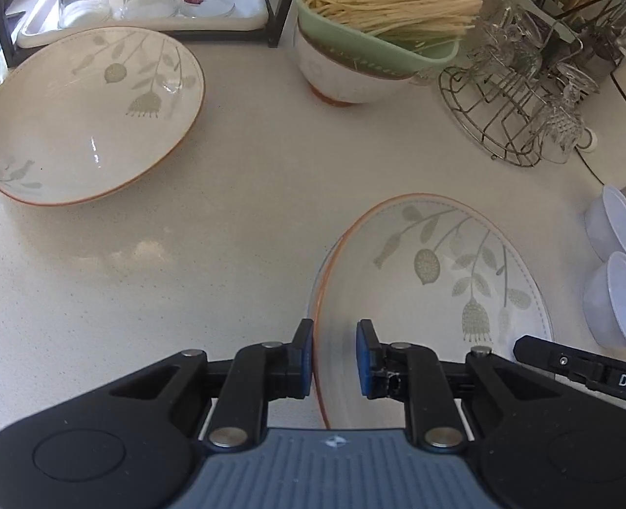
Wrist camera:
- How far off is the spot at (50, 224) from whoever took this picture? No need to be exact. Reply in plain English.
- Close to 0.20 metres.
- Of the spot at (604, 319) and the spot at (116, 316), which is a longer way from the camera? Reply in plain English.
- The spot at (604, 319) is the more distant one.
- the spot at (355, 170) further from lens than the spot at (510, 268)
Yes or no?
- Yes
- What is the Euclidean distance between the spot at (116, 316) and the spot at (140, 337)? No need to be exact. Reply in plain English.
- Just about 0.02 metres.
